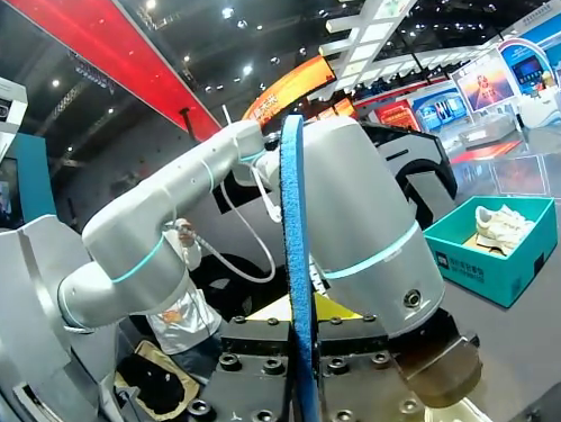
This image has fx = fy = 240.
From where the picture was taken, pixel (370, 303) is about 16.3 cm away.
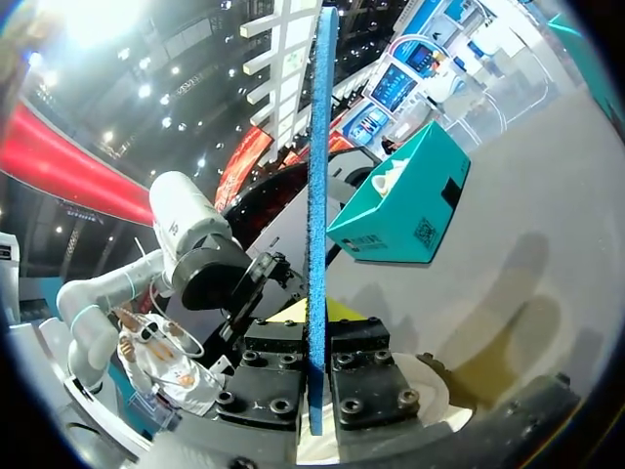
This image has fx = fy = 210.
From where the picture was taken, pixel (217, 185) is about 629.5 cm away.
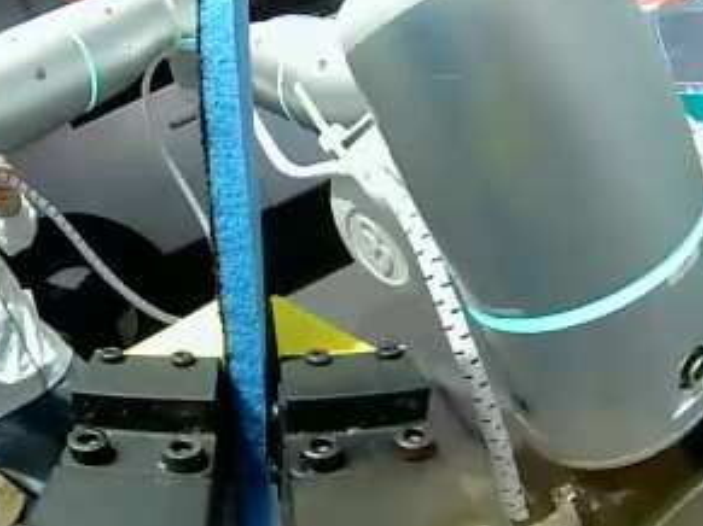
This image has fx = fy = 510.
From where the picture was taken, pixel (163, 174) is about 247.0 cm away.
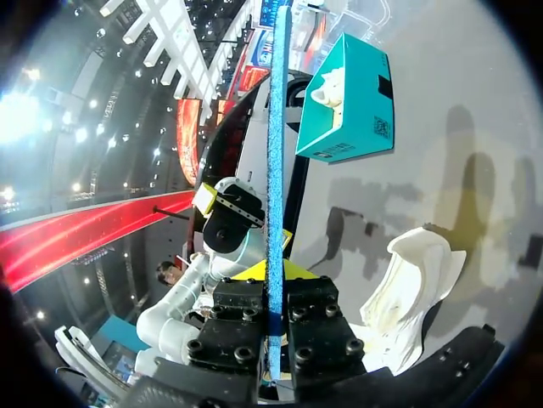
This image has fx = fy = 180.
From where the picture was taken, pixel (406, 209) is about 26.9 cm away.
